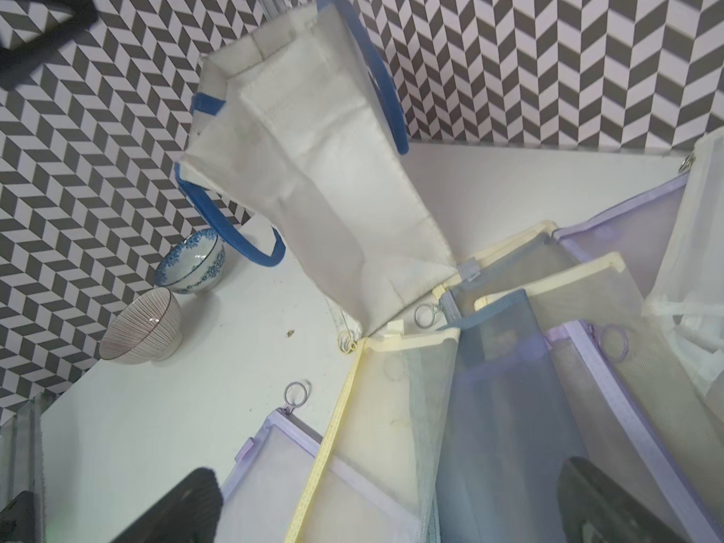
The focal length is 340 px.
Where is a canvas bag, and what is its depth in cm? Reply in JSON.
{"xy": [298, 133], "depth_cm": 26.1}
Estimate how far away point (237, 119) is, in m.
0.238
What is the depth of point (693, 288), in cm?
24.0
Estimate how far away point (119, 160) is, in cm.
53.8
